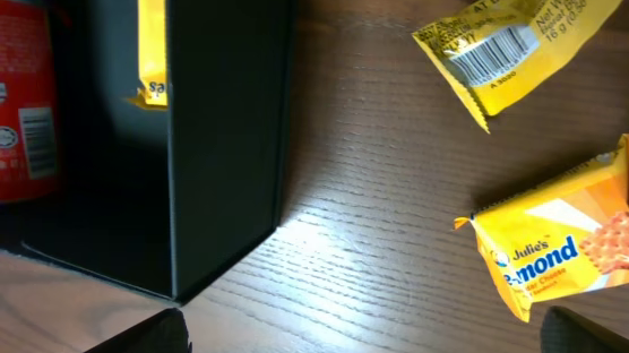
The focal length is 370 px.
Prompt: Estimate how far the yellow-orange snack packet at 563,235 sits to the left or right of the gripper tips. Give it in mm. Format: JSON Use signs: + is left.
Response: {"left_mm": -83}

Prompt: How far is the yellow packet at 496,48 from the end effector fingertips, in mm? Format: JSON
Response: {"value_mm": 104}

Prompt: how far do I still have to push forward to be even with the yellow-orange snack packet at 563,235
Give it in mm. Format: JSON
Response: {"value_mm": 58}

